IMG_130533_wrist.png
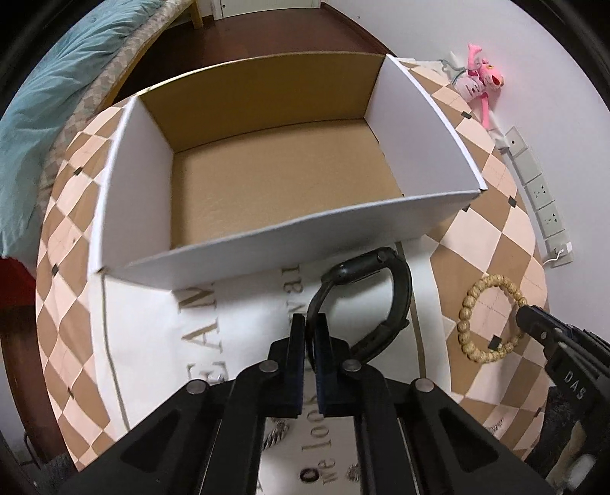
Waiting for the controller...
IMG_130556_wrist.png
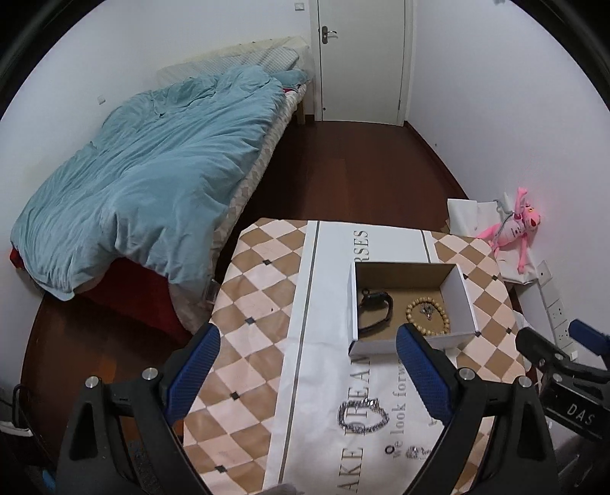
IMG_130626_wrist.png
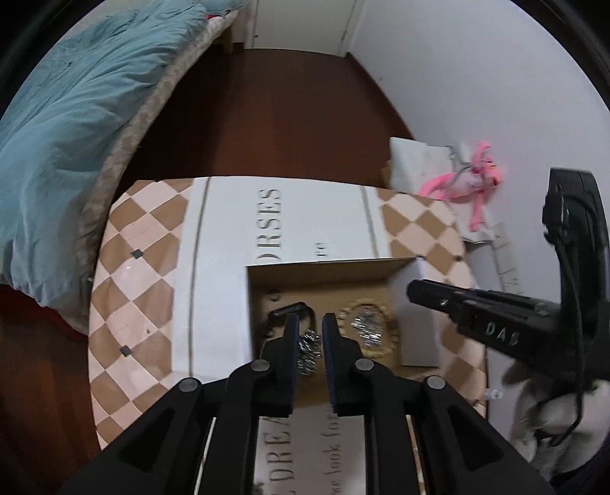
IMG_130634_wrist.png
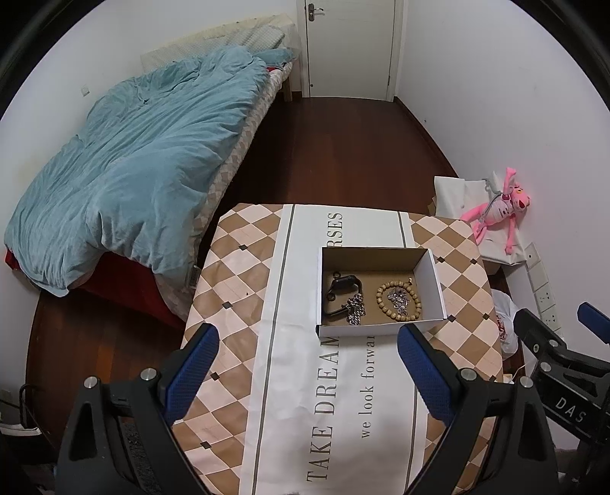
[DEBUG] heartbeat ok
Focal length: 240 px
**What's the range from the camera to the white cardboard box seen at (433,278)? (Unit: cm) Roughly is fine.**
32 cm

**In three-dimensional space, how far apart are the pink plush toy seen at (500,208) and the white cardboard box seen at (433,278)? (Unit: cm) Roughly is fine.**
70 cm

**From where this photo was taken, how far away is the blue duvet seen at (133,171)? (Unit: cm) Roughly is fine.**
35 cm

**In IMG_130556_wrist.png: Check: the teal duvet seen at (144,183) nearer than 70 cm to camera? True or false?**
true

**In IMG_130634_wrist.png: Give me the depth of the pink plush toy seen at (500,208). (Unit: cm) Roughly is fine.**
67 cm

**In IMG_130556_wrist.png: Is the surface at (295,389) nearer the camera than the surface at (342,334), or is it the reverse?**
the surface at (295,389)

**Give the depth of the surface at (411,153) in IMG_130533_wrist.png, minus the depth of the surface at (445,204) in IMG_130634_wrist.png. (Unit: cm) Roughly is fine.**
-70 cm

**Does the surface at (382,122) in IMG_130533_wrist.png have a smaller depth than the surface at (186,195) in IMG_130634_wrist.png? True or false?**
true

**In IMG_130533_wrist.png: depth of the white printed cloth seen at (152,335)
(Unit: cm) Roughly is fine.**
13 cm

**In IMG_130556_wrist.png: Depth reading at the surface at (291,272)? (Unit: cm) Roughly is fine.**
41 cm

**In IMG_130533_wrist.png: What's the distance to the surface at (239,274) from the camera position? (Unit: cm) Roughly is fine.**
13 cm

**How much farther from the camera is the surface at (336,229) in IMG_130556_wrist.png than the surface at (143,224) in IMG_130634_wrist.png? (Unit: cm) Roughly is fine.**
13 cm

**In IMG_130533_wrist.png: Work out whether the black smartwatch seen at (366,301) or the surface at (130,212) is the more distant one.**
the black smartwatch seen at (366,301)

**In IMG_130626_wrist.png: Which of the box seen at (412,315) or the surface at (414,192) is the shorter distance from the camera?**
the box seen at (412,315)

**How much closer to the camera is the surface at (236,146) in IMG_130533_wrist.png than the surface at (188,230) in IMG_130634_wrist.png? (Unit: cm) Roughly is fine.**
26 cm

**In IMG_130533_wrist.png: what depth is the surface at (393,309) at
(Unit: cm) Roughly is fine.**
13 cm

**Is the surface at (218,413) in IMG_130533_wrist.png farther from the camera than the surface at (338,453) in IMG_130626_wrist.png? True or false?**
false

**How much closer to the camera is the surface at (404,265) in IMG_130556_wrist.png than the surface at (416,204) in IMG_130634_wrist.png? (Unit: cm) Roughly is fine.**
77 cm

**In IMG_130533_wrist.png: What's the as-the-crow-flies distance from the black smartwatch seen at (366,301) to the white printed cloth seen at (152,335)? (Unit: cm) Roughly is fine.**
15 cm

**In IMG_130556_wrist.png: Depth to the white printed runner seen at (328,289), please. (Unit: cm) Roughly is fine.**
39 cm

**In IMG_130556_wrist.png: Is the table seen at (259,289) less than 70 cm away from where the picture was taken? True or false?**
true

